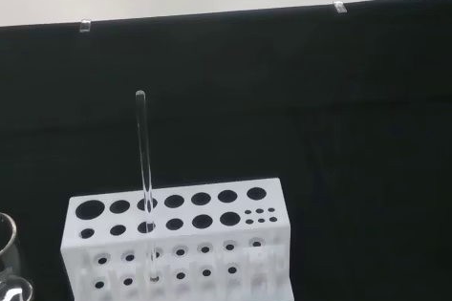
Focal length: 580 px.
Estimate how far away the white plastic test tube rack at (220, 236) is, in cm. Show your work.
True size ≈ 22.6 cm
Opposite edges: (65, 264), (289, 240)
Size in pixels = √((289 - 65)² + (264 - 240)²) = 225 px
Depth = focal length · true size / size in pixels = 580 · 22.6 / 225 = 58.3 cm
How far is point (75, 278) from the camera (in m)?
0.598
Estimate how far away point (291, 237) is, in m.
0.693
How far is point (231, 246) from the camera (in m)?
0.618
